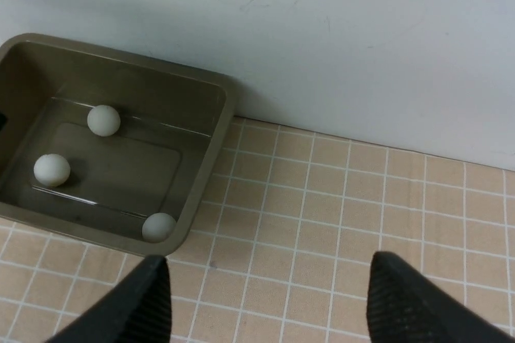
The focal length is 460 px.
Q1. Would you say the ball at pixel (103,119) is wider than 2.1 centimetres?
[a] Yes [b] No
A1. [a]

